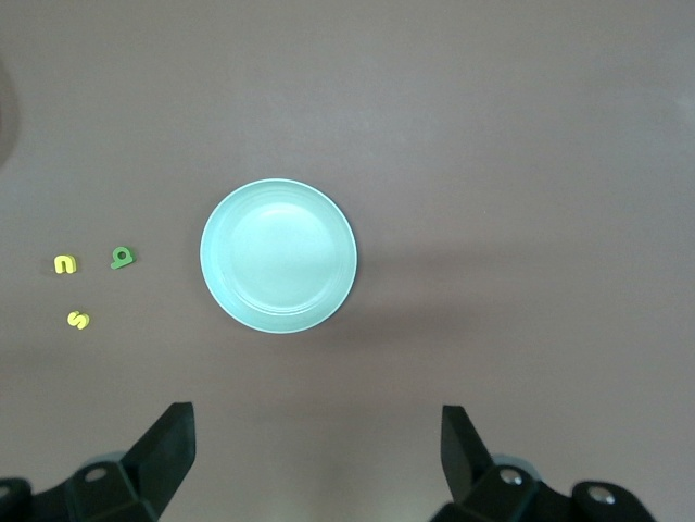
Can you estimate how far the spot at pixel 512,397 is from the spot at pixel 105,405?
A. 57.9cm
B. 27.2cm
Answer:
A
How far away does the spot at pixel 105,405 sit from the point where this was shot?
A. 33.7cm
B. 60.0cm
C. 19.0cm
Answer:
B
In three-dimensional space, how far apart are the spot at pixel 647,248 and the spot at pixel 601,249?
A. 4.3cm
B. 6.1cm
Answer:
B
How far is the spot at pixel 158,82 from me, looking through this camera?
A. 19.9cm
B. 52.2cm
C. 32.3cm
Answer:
B
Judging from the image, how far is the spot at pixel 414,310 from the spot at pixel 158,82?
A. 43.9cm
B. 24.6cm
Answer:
A
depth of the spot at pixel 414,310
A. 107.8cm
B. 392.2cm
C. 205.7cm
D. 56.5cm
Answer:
D
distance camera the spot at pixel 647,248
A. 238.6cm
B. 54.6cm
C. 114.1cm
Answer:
B
